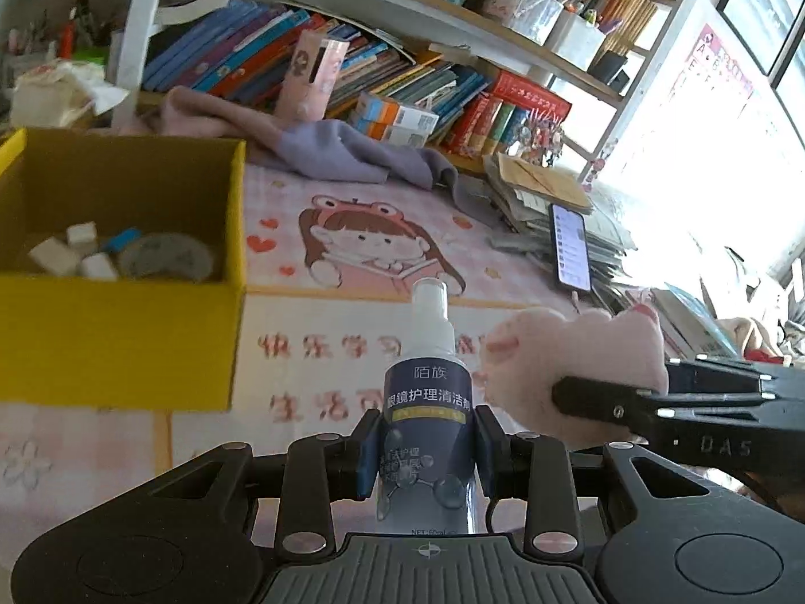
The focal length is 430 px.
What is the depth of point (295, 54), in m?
0.56
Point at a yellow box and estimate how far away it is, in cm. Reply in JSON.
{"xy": [84, 359], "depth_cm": 19.2}
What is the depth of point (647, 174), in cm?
137.5
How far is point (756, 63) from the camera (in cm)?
111.5
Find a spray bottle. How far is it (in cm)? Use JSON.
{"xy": [428, 460], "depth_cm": 11.7}
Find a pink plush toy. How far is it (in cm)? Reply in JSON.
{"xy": [622, 351], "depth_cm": 19.9}
